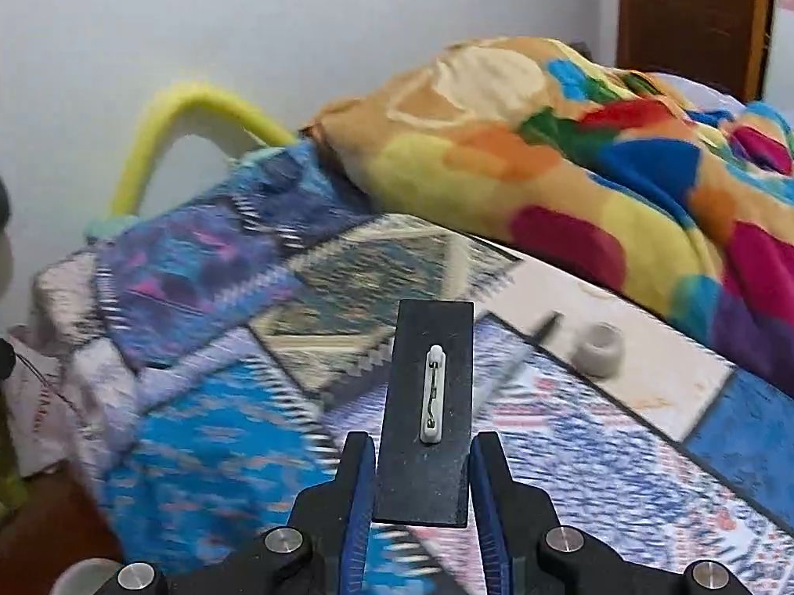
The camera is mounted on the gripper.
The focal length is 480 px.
Query: I'm about to grab the flat black rectangular card. How wide is it, in centimetres?
Result: 2.4
Query: The flat black rectangular card — depth, in centimetres?
Result: 12.8
